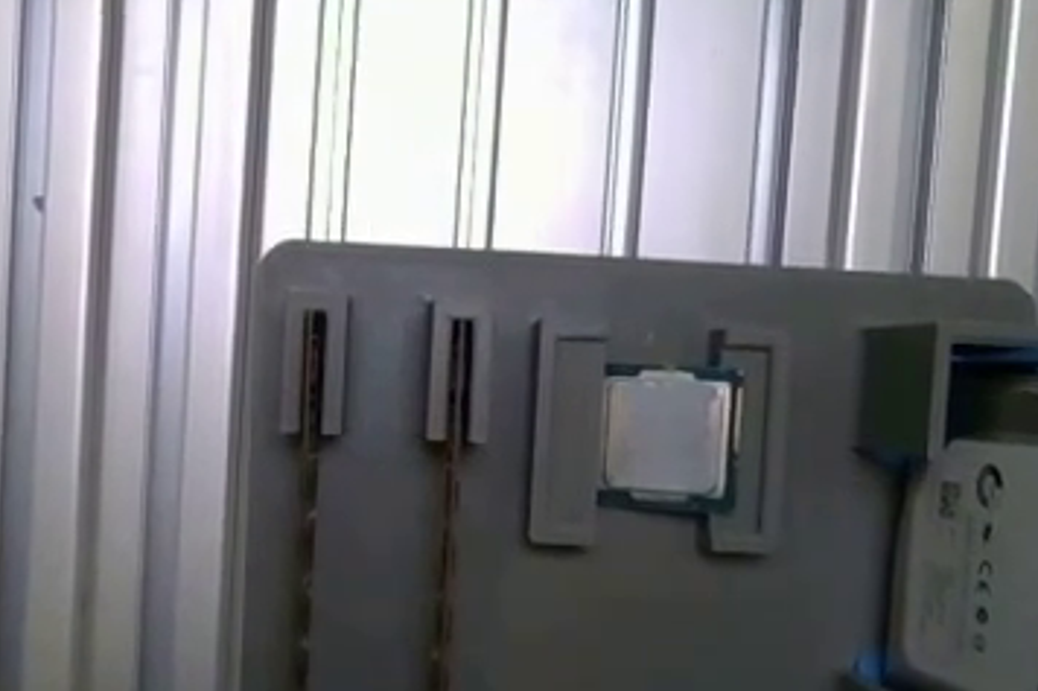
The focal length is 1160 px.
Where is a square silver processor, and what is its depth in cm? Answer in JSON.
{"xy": [669, 418], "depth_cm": 29.3}
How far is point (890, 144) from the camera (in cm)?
30.5
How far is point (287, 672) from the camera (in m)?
0.304
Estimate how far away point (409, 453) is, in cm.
30.0
